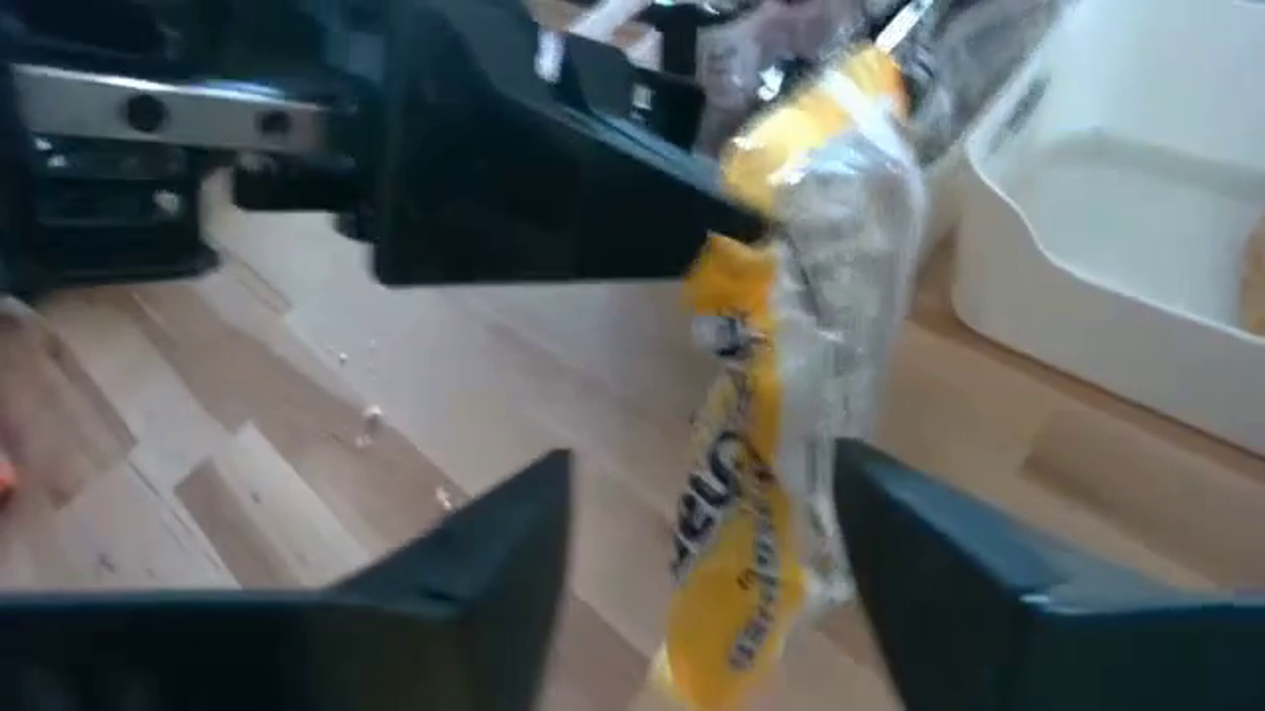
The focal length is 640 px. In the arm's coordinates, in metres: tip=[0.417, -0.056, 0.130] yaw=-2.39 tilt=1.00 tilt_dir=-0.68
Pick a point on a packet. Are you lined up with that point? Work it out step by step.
Packet: pixel (791, 395)
Where the gripper would land if it went straight down: (719, 508)
Error right in the picture ≈ 0.017 m
Error up in the picture ≈ 0.012 m
Picture right, in the arm's axes = (cos(yaw), sin(yaw)) = (cos(-2.39), sin(-2.39)) = (-0.731, -0.683)
Picture up, in the arm's axes = (-sin(yaw), cos(yaw)) = (0.683, -0.731)
Move = error right × picture right + error up × picture up = 0.017 × (-0.731, -0.683) + 0.012 × (0.683, -0.731) = (-0.004, -0.020) m
Goal = tip + move = (0.417, -0.056) + (-0.004, -0.020) = (0.413, -0.076) m
Distance to move = √((-0.004)² + (-0.020)²) = 0.02040 m
Lined up (within 0.02 m)? 0.02040 ≥ 0.02, so no
